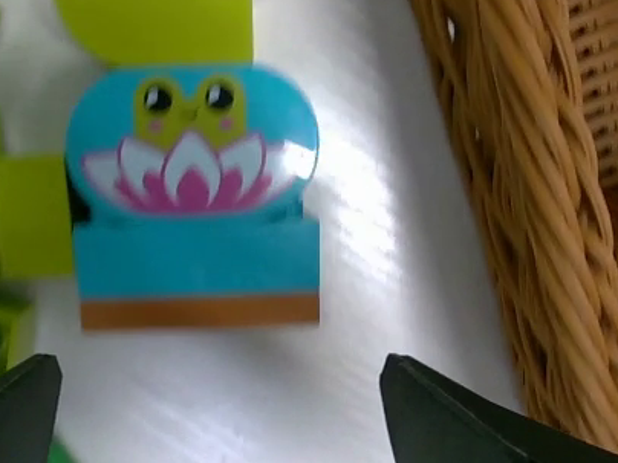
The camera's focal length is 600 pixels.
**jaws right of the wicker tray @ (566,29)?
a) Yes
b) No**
b

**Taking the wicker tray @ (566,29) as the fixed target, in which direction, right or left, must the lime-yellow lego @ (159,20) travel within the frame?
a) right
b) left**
a

